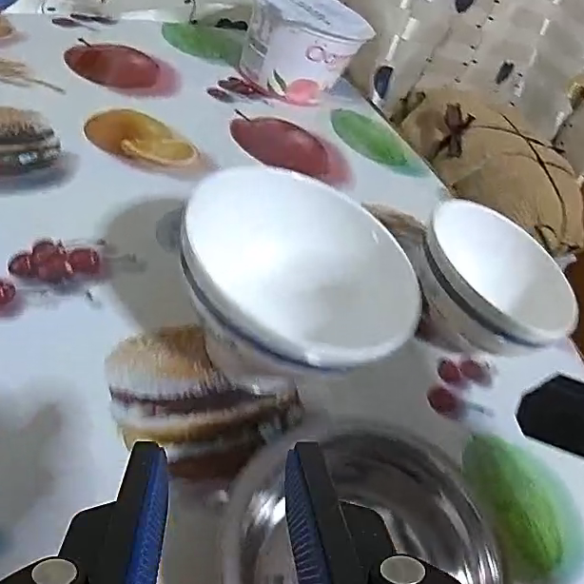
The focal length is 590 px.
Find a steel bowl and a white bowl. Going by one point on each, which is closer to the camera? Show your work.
Steel bowl: at (406, 496), depth ~ 23.2 cm
White bowl: at (290, 261), depth ~ 28.5 cm
Comparison: 23.2 < 28.5
Closer: steel bowl
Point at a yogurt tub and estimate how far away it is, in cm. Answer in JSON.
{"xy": [306, 37], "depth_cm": 44.9}
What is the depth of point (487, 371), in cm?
34.9
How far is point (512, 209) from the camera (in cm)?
65.8
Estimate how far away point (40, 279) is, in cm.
28.7
